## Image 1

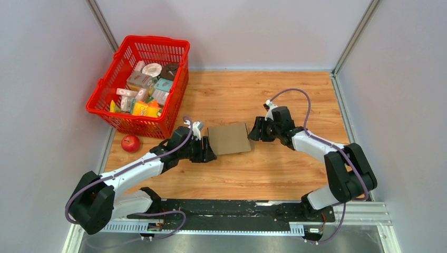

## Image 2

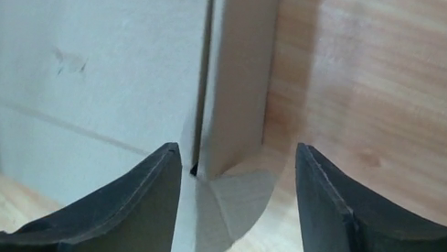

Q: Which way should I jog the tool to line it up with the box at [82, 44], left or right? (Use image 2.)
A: left
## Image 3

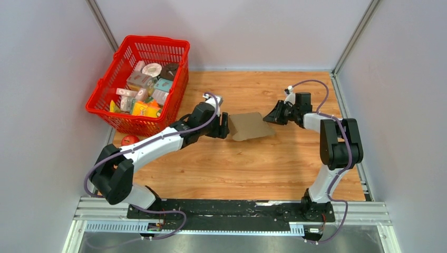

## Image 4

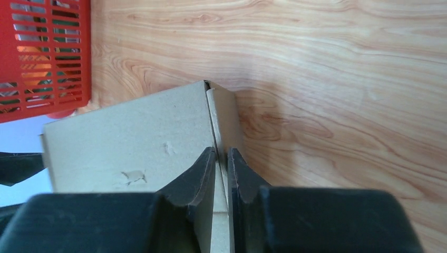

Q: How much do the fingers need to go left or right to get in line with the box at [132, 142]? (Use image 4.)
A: left 62 mm
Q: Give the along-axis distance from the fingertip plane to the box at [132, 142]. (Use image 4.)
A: 17 mm
